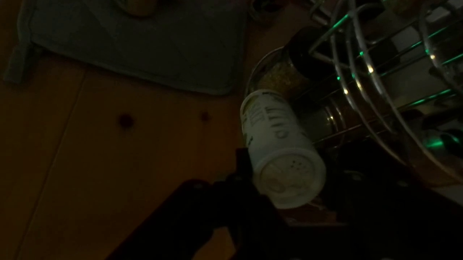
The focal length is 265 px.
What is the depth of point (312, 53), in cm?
15.8
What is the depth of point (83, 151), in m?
0.222
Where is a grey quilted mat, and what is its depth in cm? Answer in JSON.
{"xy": [163, 61], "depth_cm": 26.9}
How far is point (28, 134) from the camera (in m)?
0.211
